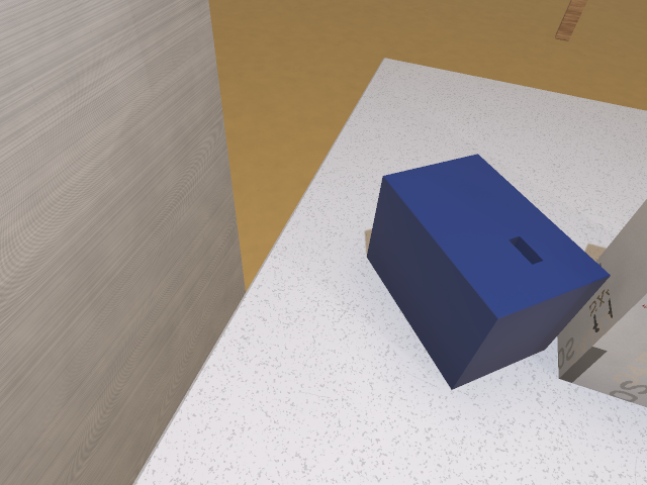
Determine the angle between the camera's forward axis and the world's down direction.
around 43 degrees
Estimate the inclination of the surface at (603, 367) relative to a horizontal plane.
around 90 degrees
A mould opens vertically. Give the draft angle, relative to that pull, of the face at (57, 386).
around 0 degrees
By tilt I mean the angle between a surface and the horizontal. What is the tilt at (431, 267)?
around 90 degrees
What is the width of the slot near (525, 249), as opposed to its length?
around 0.7 cm
